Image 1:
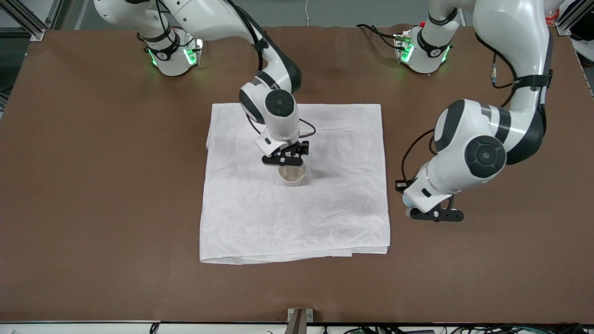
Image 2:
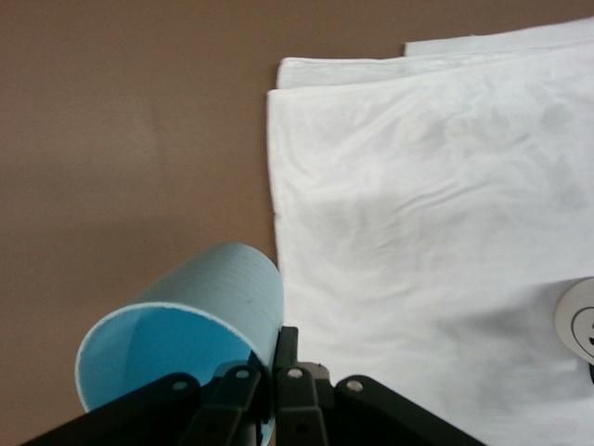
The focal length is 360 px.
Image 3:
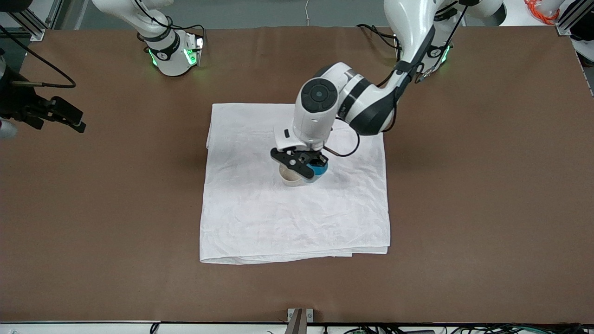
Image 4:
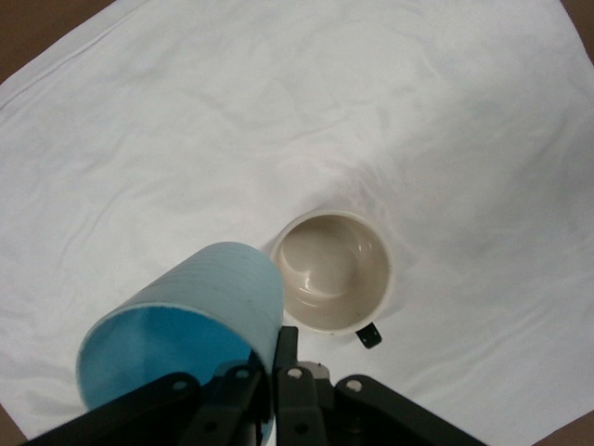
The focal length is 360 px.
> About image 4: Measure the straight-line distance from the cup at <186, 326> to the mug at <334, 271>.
About 18.0cm apart.
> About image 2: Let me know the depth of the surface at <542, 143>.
I'd estimate 34.4cm.
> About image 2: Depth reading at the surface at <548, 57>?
It's 32.7cm away.
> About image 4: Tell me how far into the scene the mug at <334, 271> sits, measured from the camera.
The camera is 34.3cm from the mug at <334, 271>.
